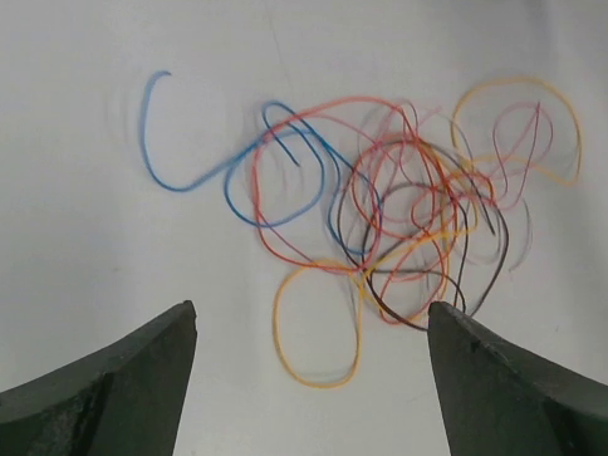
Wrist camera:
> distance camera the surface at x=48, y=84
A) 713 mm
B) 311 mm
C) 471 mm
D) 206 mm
B)
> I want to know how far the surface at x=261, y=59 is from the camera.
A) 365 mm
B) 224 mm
A)
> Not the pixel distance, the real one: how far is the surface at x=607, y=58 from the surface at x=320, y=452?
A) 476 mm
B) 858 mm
A)
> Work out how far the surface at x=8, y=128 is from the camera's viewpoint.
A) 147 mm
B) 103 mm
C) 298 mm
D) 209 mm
C)
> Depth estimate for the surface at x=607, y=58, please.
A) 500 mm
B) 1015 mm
A)
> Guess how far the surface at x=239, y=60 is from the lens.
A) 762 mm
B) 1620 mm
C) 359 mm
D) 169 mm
C)
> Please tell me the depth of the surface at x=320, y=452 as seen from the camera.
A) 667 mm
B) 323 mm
B)
